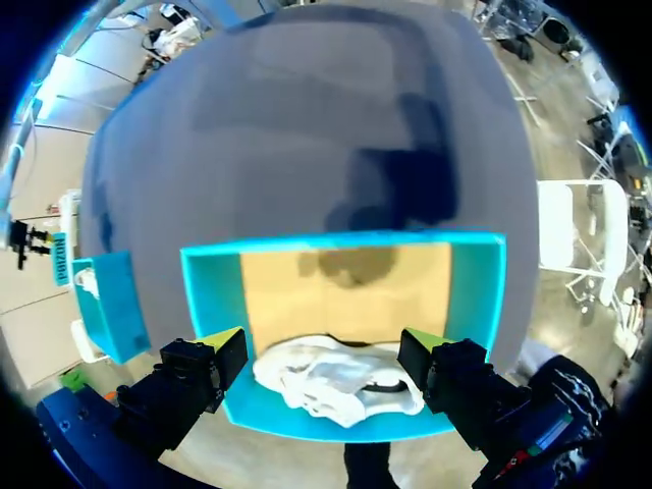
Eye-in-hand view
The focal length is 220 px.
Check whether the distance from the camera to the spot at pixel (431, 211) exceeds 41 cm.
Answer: no
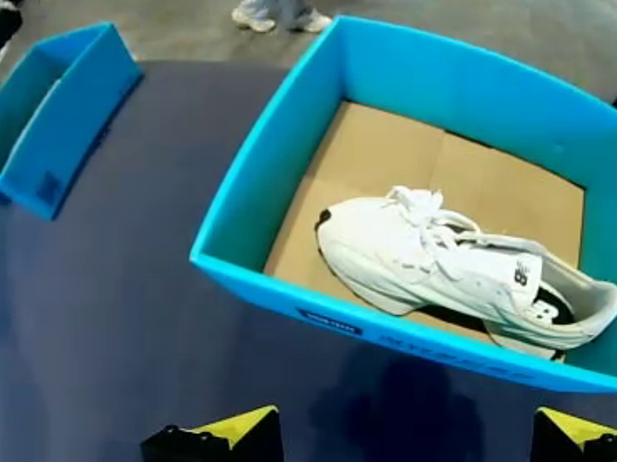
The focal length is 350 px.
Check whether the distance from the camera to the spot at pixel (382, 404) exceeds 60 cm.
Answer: no
